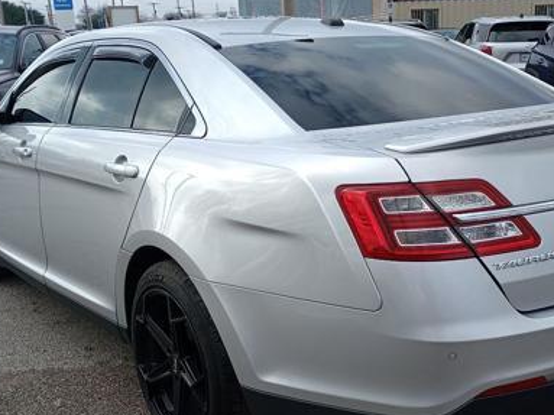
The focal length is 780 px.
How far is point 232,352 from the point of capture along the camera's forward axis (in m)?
2.49

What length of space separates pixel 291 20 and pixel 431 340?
2186mm

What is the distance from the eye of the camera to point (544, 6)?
120 ft

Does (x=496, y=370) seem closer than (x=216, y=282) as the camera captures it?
Yes

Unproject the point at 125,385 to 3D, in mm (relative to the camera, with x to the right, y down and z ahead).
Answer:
(-711, 838, 3709)

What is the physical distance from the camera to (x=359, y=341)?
7.04 feet

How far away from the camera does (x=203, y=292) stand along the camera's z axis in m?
2.56

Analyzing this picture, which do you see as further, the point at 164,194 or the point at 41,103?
the point at 41,103

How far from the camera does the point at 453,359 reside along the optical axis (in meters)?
2.02

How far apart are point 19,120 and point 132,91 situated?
1.30m

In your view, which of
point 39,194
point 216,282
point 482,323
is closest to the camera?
point 482,323

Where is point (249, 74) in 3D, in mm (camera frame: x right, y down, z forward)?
(-98, -488, 2905)

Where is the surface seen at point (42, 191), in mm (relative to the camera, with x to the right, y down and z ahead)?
(-1118, -73, 3860)

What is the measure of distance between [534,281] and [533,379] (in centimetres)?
27

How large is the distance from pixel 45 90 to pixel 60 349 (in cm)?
136

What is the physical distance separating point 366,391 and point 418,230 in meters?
0.49

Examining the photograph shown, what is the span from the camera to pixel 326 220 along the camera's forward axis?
2171 millimetres

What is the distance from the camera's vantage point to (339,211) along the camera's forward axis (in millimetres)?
2145

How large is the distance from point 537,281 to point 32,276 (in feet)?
9.33

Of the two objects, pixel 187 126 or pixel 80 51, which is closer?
pixel 187 126

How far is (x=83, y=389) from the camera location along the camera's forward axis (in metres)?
3.68

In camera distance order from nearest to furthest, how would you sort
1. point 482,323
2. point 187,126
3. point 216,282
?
point 482,323, point 216,282, point 187,126

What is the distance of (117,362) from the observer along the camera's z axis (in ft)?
13.1
